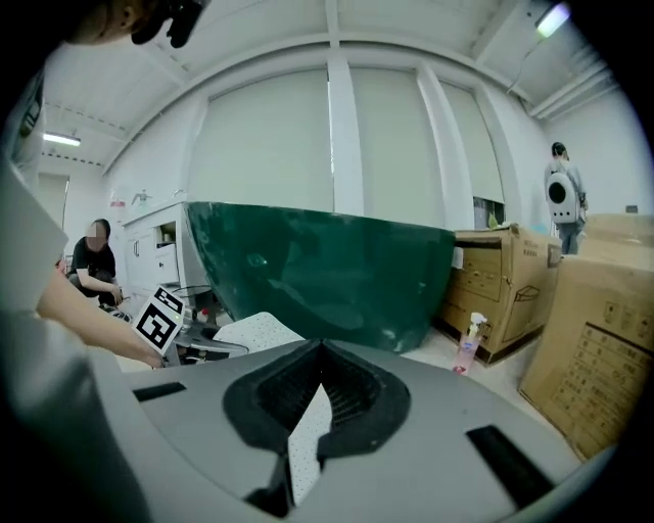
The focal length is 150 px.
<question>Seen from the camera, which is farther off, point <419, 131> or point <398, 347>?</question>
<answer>point <419, 131></answer>
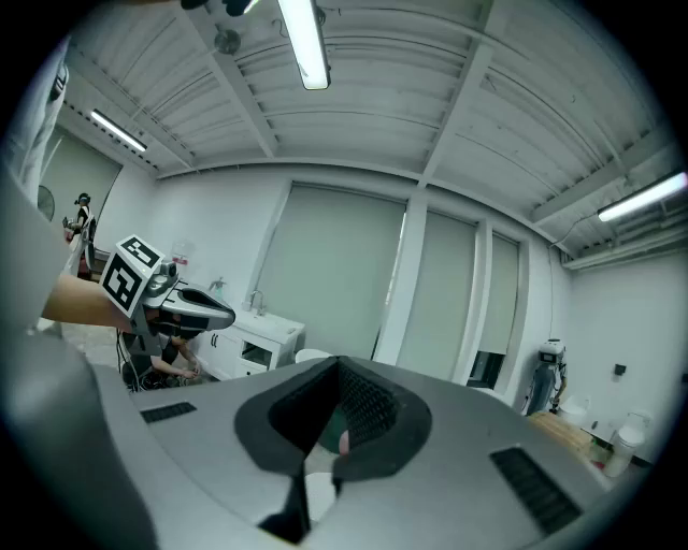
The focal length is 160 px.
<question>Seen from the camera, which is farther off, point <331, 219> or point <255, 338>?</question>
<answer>point <331, 219></answer>
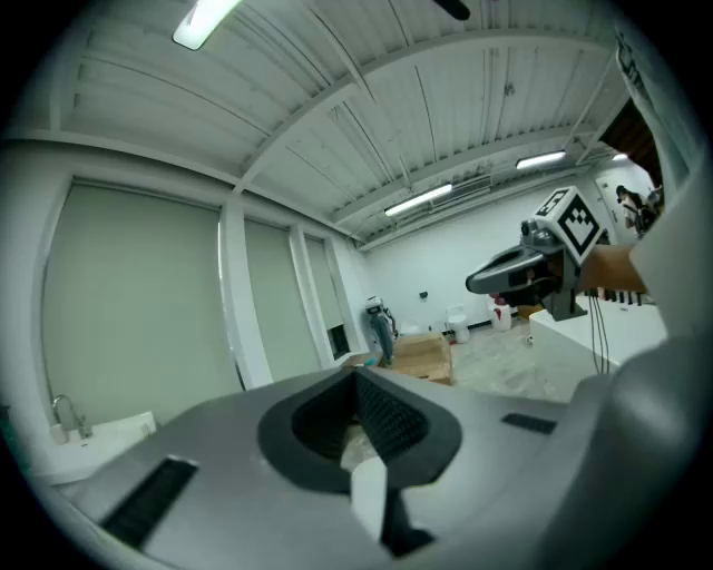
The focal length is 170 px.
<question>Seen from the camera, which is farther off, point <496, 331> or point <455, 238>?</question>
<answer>point <455, 238></answer>
